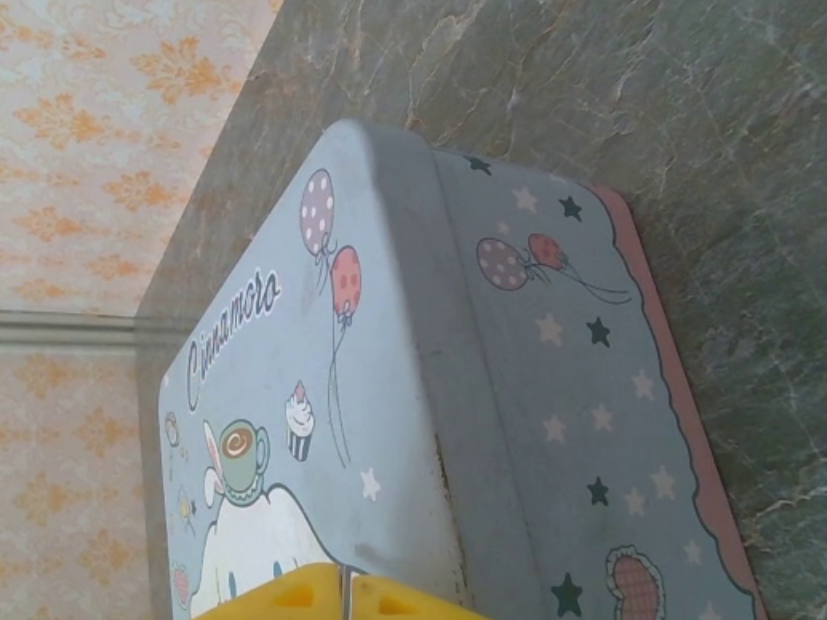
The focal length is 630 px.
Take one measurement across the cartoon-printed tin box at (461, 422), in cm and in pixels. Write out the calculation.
Actual span ≈ 15.2 cm
Edges: (183, 349), (722, 491)
Apparent span = √((722 - 183)² + (491 - 349)²) = 557 px
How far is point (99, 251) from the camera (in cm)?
59.0
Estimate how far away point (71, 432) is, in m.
0.708
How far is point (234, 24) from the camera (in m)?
0.360
